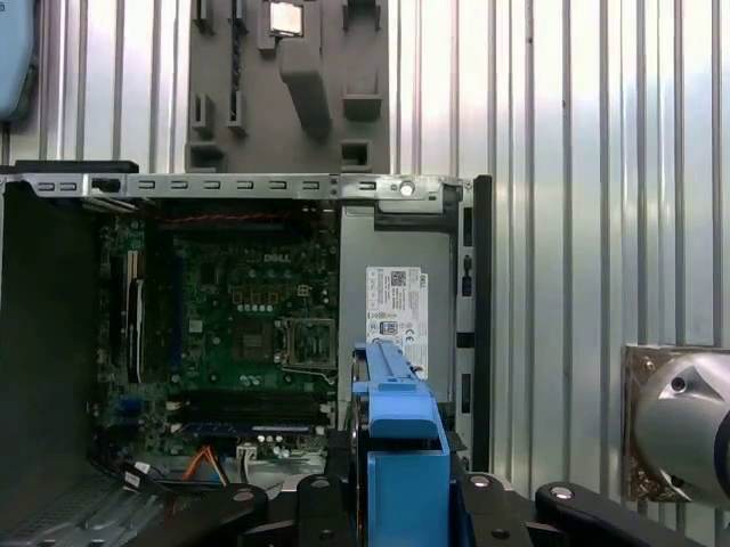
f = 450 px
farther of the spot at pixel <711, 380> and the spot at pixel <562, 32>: the spot at pixel <562, 32>
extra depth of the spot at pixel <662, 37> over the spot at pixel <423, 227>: 16.8 cm
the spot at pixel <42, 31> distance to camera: 48.3 cm
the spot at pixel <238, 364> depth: 45.2 cm
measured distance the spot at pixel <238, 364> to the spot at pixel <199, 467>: 10.1 cm
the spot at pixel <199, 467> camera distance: 41.9 cm
